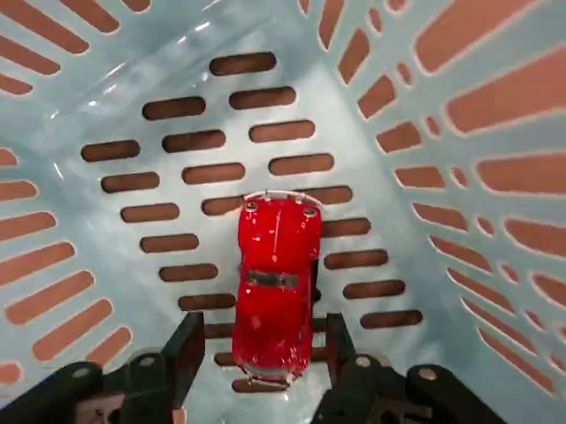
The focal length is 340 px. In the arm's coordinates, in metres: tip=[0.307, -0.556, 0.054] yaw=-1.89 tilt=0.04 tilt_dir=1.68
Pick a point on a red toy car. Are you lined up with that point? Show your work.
Red toy car: pixel (275, 288)
Spot straight below the gripper: (268, 317)
Offset right in the image ≈ 0.004 m
Offset up in the image ≈ 0.014 m
Image right, in the arm's axes = (cos(yaw), sin(yaw)) = (cos(-1.89), sin(-1.89)) = (-0.314, -0.949)
Image up, in the arm's axes = (-sin(yaw), cos(yaw)) = (0.949, -0.314)
Move = offset right × image right + offset up × image up = 0.004 × (-0.314, -0.949) + 0.014 × (0.949, -0.314) = (0.012, -0.008) m
Target = tip + move = (0.307, -0.556) + (0.012, -0.008) = (0.319, -0.564) m
Distance to move = √(0.012² + (-0.008)²) = 0.014 m
Lined up (within 0.02 m)? 0.014 < 0.02, so yes
